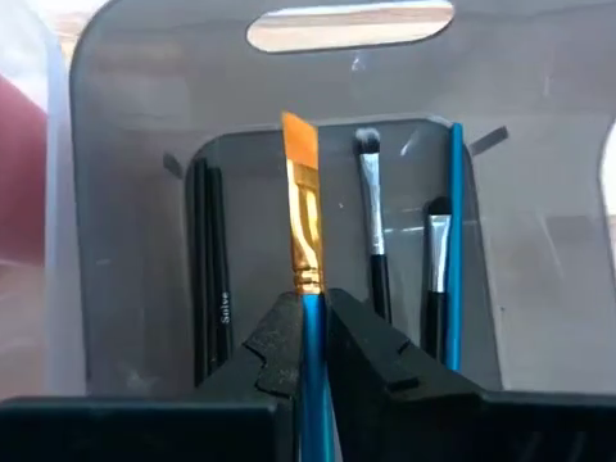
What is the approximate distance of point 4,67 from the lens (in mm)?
166

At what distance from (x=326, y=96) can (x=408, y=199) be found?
0.055m

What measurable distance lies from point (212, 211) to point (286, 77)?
0.065 meters

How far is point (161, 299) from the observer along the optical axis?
16.1cm

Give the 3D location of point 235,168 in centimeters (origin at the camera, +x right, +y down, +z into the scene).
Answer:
(-3.0, -2.6, 17.0)

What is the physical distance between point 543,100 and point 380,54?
0.072m

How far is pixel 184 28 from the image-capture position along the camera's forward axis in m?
0.174

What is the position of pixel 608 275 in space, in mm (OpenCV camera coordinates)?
(121, 18, 179)

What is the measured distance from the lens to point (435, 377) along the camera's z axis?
0.064 metres

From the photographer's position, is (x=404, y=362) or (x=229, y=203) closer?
(x=404, y=362)

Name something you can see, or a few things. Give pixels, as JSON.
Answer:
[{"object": "blue-handled paintbrush", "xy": [302, 204]}]

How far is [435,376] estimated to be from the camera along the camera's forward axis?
64mm

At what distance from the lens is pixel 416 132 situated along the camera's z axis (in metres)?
0.179

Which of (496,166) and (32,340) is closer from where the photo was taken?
(32,340)

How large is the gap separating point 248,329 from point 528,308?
0.370 ft

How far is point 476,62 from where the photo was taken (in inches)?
7.28

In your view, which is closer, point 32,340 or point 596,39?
point 32,340

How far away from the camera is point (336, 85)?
0.584ft
